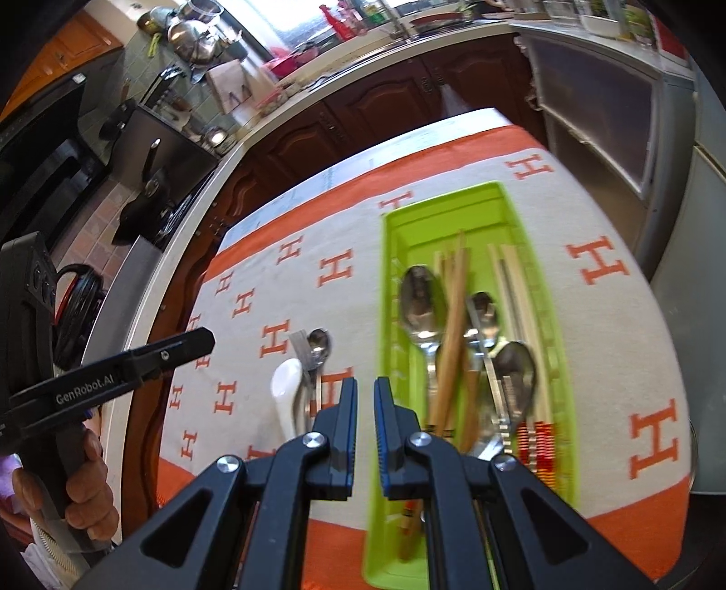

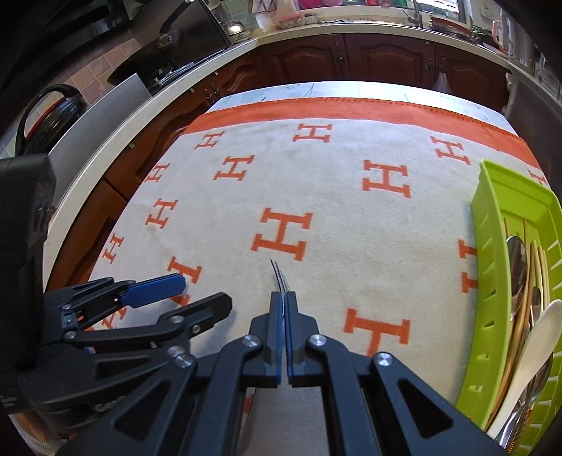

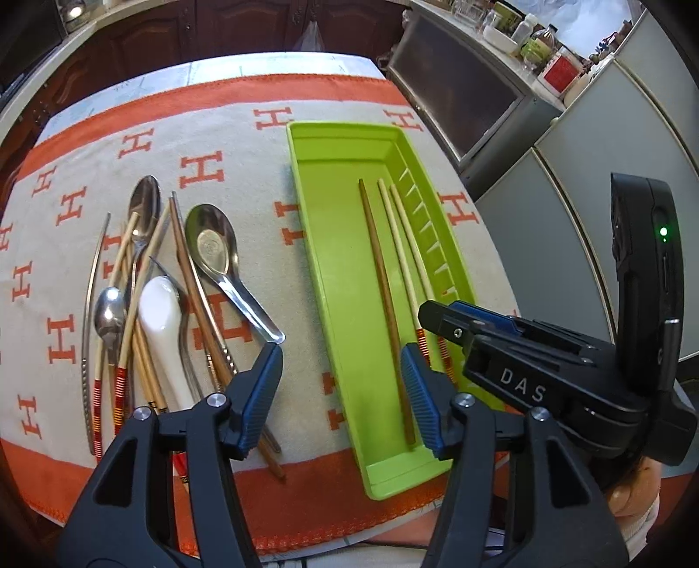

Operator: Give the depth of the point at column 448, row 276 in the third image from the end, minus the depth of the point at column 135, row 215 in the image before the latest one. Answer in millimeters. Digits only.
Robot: -47
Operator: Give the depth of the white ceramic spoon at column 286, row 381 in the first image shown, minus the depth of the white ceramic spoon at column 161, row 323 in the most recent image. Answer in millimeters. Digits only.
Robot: 101
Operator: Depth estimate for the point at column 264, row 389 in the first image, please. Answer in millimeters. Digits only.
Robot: 290
